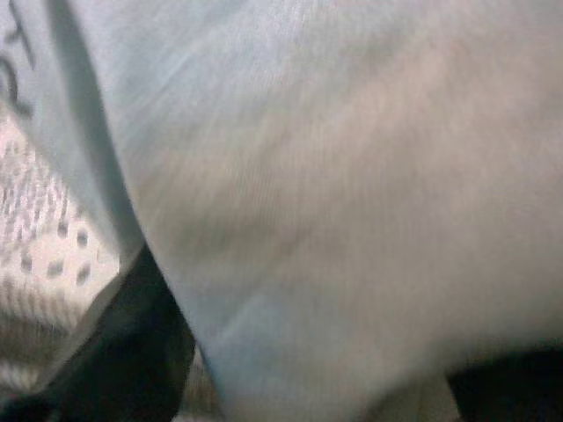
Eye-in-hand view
**I'd like the distance from the camera to the spot at (16, 214). Use millimeters.**
189 millimeters from the camera.

**How far does the spot at (226, 359) lie from the point of view of this shot, in millimeters?**
It's 62 millimeters away.

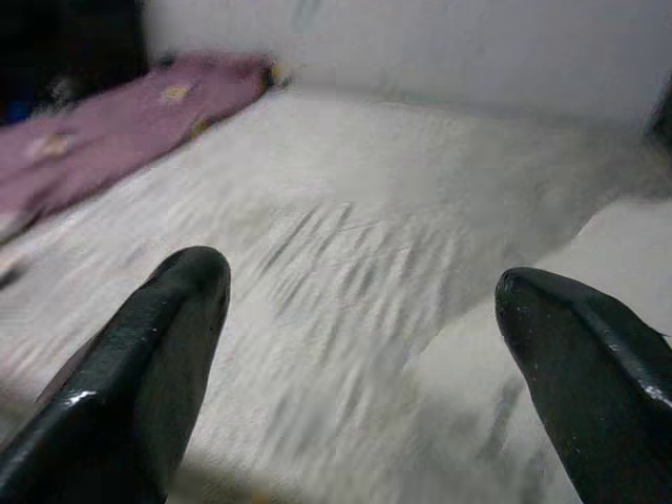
**I'd like the distance from the camera to the spot at (638, 353). Use millimeters.**
63 millimeters from the camera.

**How far does the spot at (187, 269) lie from the point of view of this shot, in millimeters?**
It's 87 millimeters away.

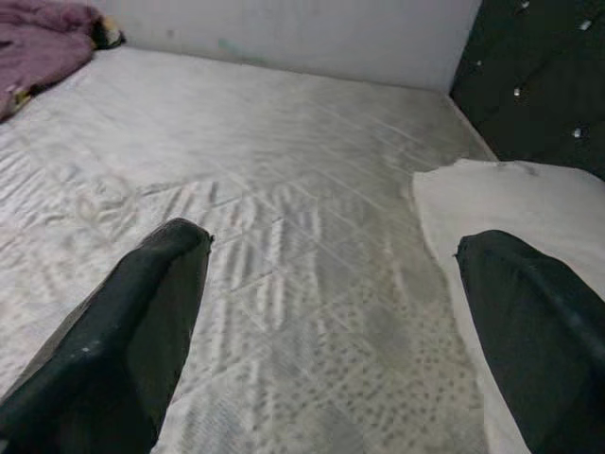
**I'd like the distance from the camera to the spot at (475, 289). Use millimeters.**
95 millimeters from the camera.

**How far does the spot at (50, 148) lie from the point of view of this shot, in millimeters?**
It's 797 millimeters away.

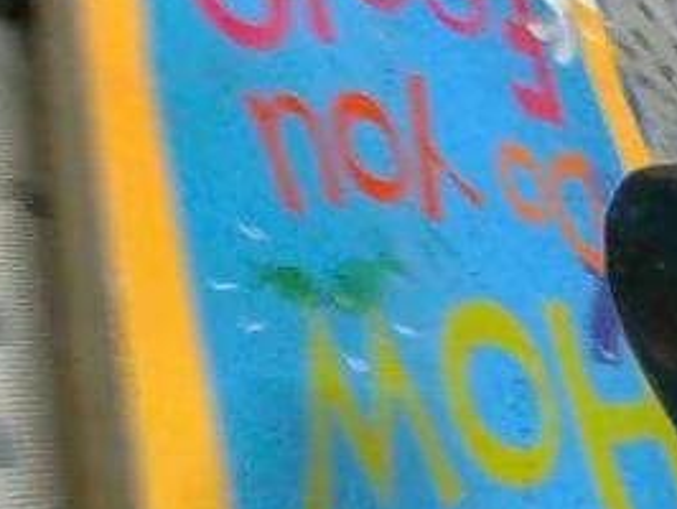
**I'd like the distance from the camera to the spot at (92, 194). Use millimeters.**
135 millimeters from the camera.

**How far does the spot at (100, 250) lie from the point of view of this shot, in millimeters?**
It's 133 millimeters away.

